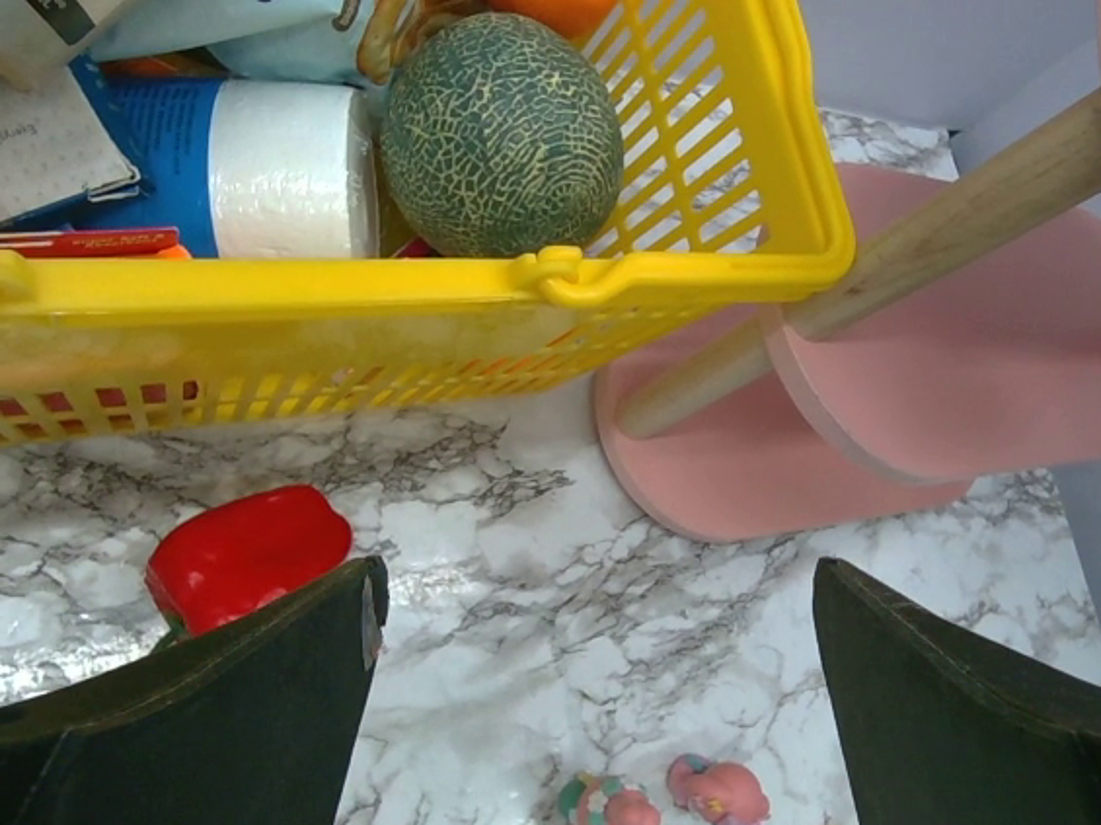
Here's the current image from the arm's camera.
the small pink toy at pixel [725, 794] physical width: 36 mm
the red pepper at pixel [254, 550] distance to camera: 344 mm
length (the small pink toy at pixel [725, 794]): 65 mm
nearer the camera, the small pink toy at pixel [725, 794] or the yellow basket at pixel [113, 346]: the yellow basket
